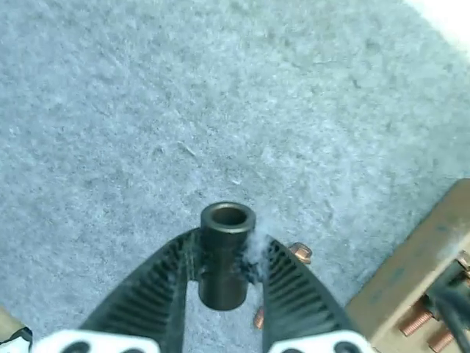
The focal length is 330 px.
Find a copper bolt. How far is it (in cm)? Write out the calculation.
Location: (421, 316)
Edges: (403, 332), (428, 311)
Apparent size = √((428 − 403)² + (332 − 311)²) = 33 px
Physical size ≈ 2.6 cm
Distance = focal length × physical size ÷ apparent size = 330 × 2.6 ÷ 33 = 26.0 cm
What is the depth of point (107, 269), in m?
0.264
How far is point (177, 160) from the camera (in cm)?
25.7
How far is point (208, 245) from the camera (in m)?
0.108
